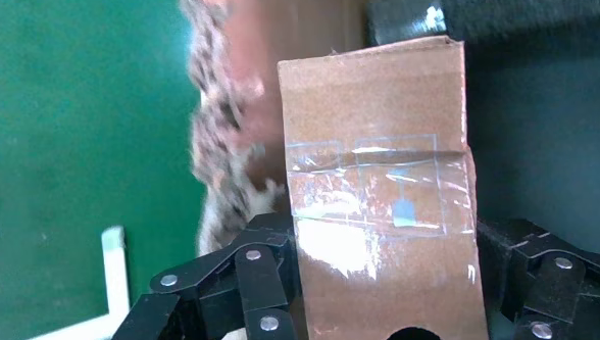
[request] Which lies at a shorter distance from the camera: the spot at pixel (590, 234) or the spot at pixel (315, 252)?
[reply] the spot at pixel (315, 252)
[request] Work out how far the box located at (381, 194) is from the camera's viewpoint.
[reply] 13.1 centimetres
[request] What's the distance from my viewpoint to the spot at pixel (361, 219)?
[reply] 13.3 centimetres
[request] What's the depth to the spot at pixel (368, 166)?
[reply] 13.2 centimetres
